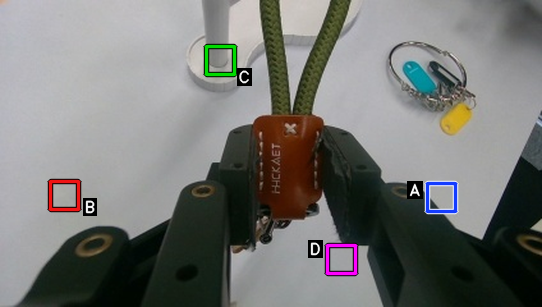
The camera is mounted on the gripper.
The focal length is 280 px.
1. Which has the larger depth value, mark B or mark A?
mark A
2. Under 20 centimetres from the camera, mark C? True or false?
False.
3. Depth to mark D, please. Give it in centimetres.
25.0
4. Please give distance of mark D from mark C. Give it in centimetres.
21.3
